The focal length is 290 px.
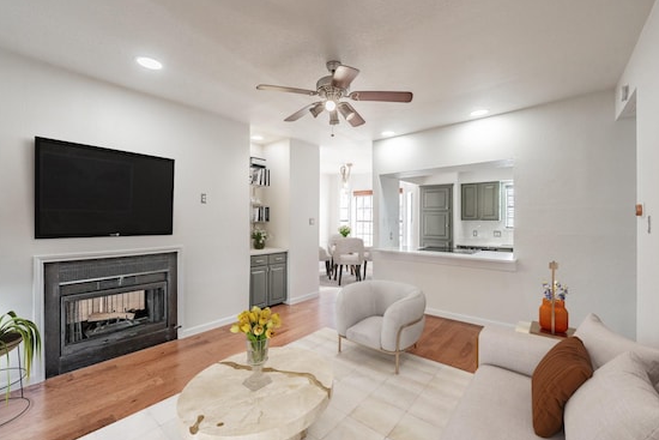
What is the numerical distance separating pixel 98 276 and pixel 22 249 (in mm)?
607

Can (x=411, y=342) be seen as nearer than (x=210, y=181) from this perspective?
Yes

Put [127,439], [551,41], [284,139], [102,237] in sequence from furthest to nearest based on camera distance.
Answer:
[284,139]
[102,237]
[551,41]
[127,439]

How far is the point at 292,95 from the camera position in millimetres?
3188

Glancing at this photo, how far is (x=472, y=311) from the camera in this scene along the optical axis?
13.5 feet

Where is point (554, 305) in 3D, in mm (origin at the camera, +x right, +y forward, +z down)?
(1712, 2330, 654)

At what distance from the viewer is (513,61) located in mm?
2613

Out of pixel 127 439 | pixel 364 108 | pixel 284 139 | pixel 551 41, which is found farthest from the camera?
pixel 284 139

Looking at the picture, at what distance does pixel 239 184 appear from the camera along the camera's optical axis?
411cm

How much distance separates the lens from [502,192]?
569cm

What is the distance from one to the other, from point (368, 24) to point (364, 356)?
114 inches

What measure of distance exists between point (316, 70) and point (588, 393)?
275cm

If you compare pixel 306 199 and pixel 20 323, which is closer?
pixel 20 323

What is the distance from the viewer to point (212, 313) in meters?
3.77

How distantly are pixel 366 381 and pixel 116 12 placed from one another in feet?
10.9

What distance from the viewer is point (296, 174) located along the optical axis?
5.01 meters

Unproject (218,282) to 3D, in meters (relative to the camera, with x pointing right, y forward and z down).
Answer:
(-1.49, 3.85, 0.83)

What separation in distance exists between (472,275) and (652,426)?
338 centimetres

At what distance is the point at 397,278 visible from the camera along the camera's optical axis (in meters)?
4.80

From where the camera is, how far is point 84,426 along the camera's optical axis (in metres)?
1.95

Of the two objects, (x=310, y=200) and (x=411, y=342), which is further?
(x=310, y=200)

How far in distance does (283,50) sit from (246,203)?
7.56 ft

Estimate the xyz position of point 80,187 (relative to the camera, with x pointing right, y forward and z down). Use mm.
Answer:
(-2319, 2644, -299)
